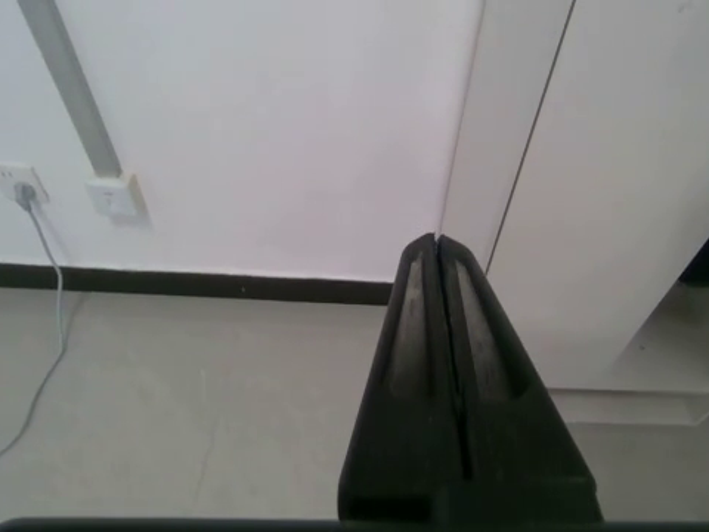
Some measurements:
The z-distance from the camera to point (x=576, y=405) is 0.96 m.
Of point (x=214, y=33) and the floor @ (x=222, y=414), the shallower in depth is point (x=214, y=33).
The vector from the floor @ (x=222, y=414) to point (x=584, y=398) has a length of 0.74 m.
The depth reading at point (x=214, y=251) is 1.06 m.
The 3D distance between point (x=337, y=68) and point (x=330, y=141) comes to 0.13 m.
